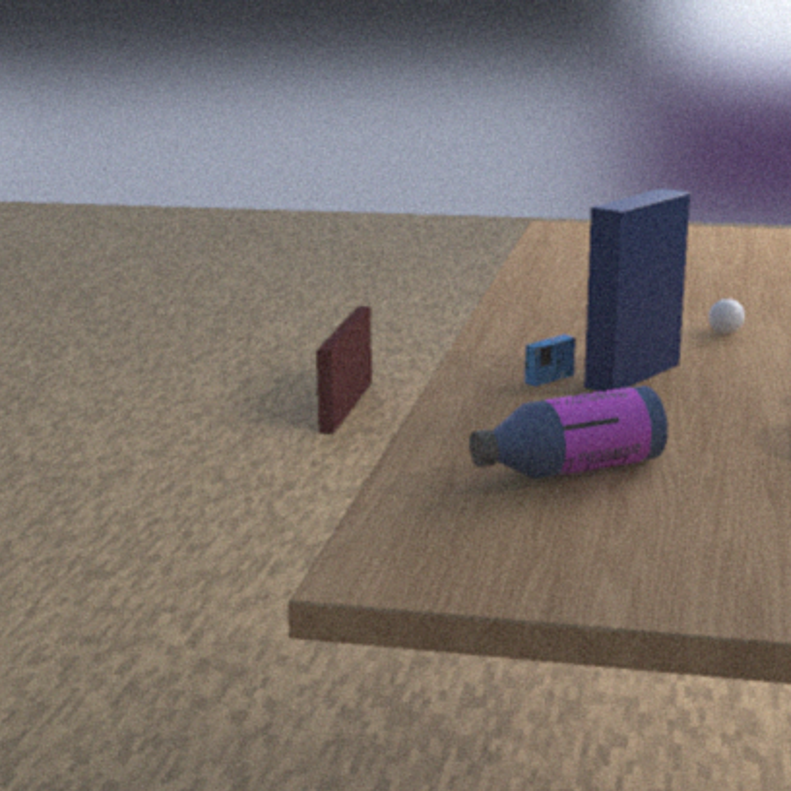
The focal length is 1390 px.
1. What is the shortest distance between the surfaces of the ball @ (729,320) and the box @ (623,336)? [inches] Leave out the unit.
4.6
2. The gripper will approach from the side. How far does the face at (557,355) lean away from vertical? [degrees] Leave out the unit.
0
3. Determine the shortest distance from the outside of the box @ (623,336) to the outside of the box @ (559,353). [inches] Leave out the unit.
1.2
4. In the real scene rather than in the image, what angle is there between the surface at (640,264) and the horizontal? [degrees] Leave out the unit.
90
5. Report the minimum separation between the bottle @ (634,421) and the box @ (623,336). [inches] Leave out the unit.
5.6
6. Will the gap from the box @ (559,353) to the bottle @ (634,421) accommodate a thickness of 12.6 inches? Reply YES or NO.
NO
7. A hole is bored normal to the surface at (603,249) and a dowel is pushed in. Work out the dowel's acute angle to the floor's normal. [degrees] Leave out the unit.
90
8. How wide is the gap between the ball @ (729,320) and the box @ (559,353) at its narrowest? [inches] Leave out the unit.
8.6
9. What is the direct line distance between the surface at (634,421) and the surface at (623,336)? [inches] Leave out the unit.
8.8
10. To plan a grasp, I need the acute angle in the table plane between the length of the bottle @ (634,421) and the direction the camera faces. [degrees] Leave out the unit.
69
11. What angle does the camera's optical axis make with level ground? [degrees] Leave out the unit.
18
